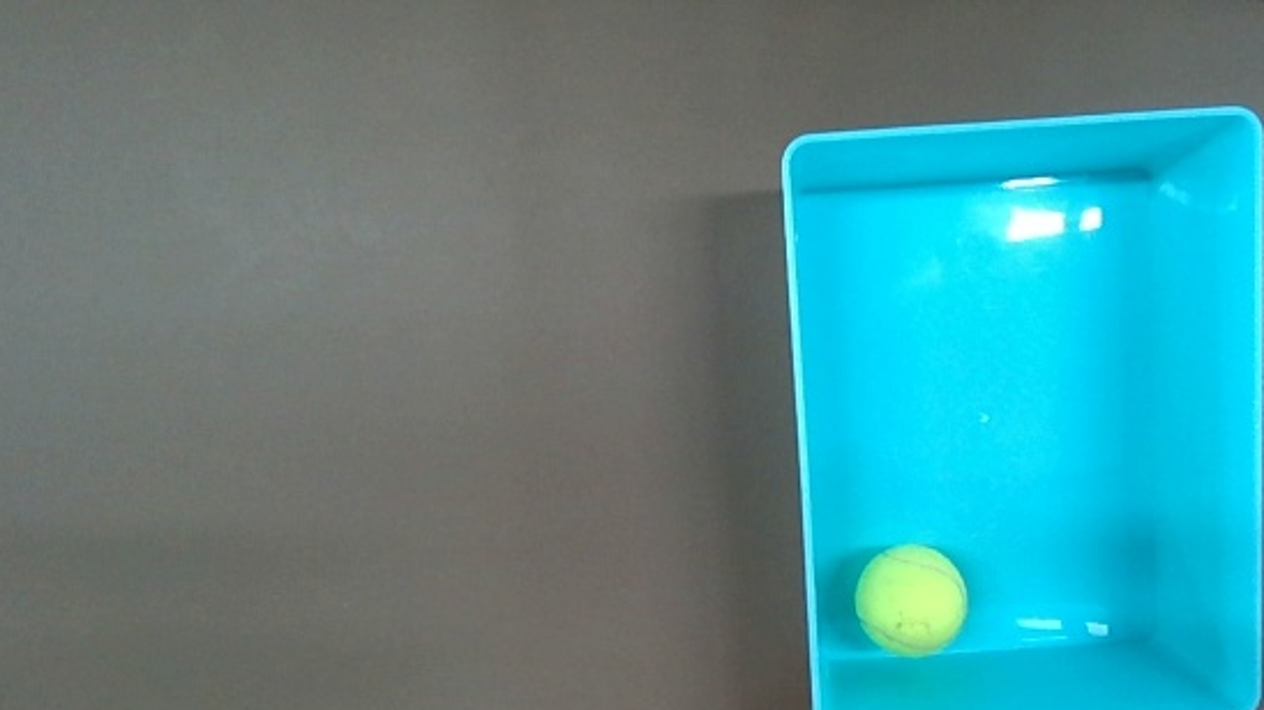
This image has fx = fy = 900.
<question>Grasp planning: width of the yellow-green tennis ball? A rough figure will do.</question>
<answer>About 6 cm</answer>
